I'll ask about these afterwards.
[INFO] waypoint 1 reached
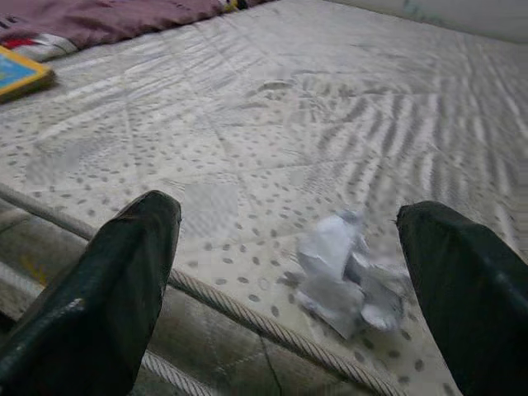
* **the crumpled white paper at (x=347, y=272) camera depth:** 22 cm
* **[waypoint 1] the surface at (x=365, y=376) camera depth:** 21 cm
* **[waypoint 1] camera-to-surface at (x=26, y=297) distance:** 30 cm
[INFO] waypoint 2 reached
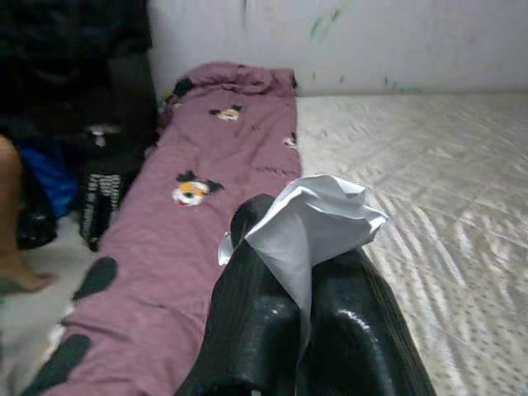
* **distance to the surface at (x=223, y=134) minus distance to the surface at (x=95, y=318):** 53 cm
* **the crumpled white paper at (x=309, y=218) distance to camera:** 6 cm
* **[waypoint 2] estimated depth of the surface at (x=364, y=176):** 85 cm
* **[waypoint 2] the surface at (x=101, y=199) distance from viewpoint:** 111 cm
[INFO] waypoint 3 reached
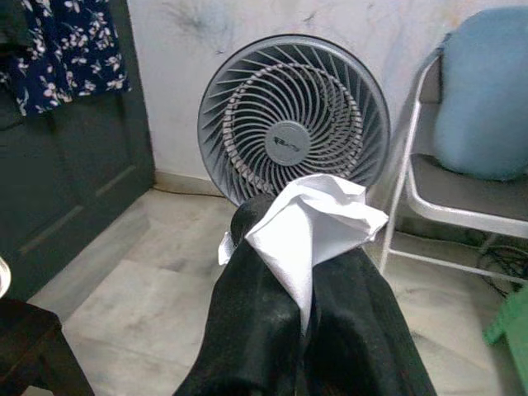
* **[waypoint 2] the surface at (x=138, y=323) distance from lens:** 48 cm
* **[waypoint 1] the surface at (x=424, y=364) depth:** 22 cm
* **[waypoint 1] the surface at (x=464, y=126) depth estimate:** 54 cm
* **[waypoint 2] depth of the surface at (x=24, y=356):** 89 cm
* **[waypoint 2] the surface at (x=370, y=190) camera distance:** 80 cm
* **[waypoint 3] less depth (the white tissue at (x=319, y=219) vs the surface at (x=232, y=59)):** the white tissue at (x=319, y=219)
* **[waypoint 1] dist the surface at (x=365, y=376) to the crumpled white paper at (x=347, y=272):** 6 cm
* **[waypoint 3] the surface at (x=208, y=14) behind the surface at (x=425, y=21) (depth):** 15 cm
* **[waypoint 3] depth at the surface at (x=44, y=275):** 101 cm
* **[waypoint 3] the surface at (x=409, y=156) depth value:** 101 cm
